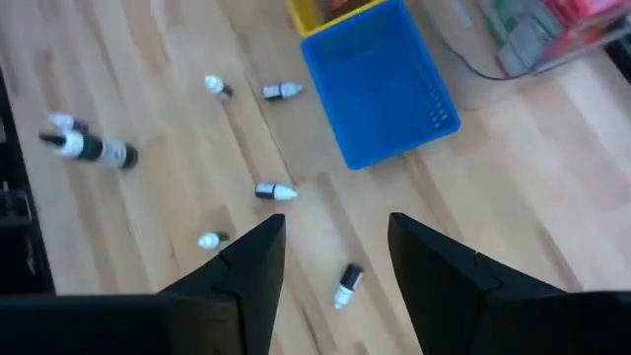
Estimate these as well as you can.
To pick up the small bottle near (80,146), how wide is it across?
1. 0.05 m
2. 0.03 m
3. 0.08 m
2

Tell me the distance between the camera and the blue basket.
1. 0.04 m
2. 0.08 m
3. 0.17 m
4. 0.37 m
4

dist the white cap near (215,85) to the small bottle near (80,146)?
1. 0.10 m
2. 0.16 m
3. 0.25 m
2

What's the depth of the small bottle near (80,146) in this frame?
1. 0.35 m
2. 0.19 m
1

